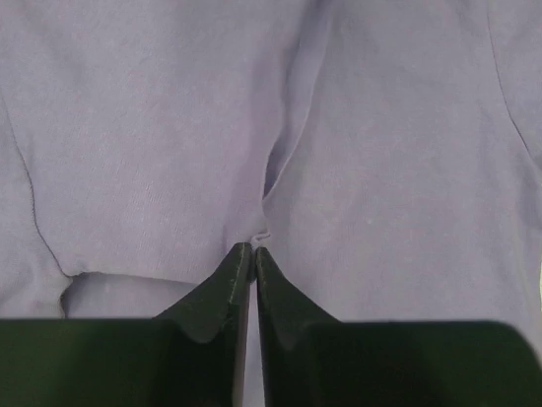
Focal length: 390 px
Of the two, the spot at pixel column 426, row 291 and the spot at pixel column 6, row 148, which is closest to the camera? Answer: The spot at pixel column 6, row 148.
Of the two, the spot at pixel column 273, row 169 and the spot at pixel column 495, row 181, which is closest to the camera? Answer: The spot at pixel column 273, row 169.
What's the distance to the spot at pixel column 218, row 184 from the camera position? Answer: 17.9 centimeters.
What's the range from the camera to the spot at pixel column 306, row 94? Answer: 19.1 centimeters.
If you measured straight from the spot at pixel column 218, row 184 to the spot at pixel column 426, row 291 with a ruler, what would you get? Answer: 12.3 centimeters.
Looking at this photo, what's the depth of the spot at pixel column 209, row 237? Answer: 17.6 centimeters.
